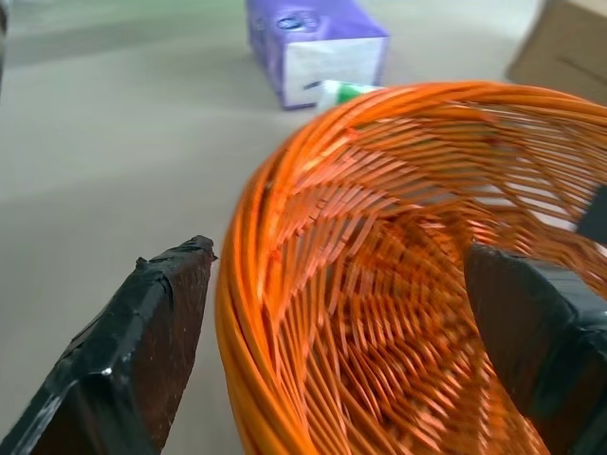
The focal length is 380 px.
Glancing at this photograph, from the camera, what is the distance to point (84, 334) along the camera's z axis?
0.062 m

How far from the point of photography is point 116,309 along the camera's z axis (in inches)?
2.54

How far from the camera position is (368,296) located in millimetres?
191

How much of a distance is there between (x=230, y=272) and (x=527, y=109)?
185 millimetres

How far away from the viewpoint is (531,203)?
218mm

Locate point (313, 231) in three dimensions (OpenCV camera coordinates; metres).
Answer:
(0.007, 0.002, 0.175)

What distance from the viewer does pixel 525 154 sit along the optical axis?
210mm

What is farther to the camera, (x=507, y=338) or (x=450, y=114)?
(x=450, y=114)

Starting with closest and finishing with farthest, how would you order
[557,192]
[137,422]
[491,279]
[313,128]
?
[137,422] → [491,279] → [313,128] → [557,192]

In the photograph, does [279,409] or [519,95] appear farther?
[519,95]

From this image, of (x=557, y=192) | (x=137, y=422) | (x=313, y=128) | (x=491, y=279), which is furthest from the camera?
(x=557, y=192)

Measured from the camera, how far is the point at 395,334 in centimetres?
18.0

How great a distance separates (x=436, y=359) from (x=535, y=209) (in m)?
0.112

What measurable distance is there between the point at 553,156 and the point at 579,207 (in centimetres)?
3.2

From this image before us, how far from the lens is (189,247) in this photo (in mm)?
94

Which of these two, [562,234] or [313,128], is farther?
[562,234]

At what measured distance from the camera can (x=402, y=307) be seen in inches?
7.50

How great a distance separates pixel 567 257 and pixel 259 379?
0.201 meters

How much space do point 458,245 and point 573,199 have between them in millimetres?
66

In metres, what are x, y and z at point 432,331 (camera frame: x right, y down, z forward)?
(0.066, 0.051, 0.184)

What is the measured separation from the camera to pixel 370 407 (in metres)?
0.156

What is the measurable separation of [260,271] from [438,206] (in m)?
0.150

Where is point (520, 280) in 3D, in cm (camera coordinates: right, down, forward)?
(4.6, 1.1, 7.7)
